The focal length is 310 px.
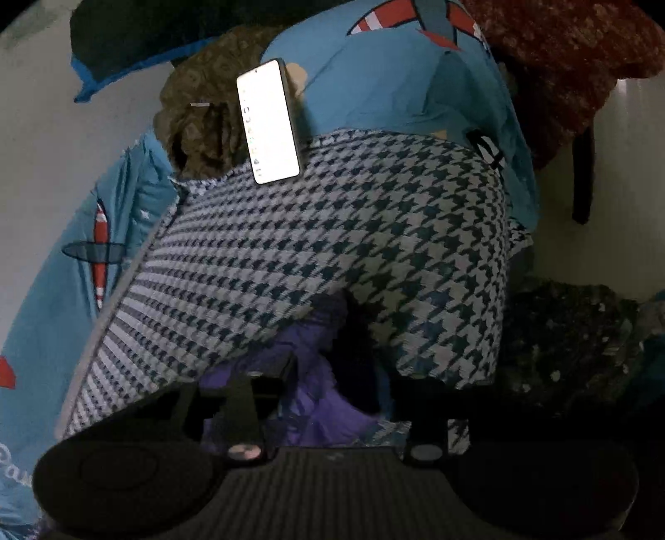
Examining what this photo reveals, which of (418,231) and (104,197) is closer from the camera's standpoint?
(418,231)

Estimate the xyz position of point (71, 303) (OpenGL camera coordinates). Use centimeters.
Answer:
(-46.5, -2.6, -40.4)

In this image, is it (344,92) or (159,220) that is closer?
(344,92)

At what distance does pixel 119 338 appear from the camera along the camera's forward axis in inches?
14.88

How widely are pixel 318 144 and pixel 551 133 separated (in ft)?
1.19

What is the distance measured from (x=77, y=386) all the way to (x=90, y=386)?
0.06 m

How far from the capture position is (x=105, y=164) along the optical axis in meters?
0.53

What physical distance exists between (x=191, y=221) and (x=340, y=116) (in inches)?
11.13

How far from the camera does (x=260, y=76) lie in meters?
0.32

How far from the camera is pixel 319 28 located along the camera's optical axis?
267 mm

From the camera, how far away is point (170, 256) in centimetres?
42.5

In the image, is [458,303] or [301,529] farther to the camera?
[458,303]

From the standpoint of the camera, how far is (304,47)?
28.8cm

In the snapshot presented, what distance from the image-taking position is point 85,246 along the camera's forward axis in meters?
0.43

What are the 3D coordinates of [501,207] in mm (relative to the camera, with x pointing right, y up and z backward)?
(176, 85, -283)

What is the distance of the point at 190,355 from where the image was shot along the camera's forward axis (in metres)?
0.28

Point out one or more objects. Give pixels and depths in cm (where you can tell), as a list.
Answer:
- brown garment [199, 111]: 33.6 cm
- houndstooth cloth [333, 232]: 27.0 cm
- shirt [316, 394]
- lit phone [269, 120]: 34.4 cm

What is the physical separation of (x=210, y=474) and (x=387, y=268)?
0.644ft
